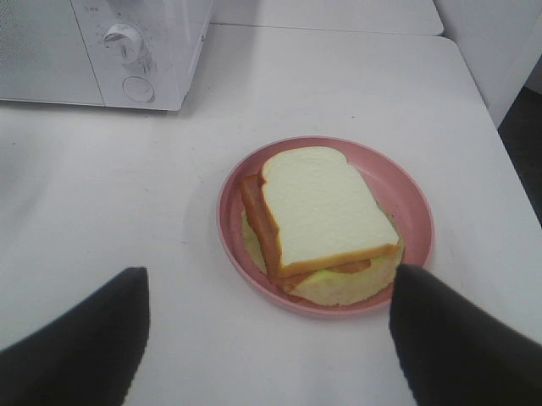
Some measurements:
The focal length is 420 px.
claw alignment to the microwave @ 127,51 - left by 14.1 centimetres, up by 4.7 centimetres
lateral move to align with the sandwich @ 325,212 - right by 5.4 centimetres
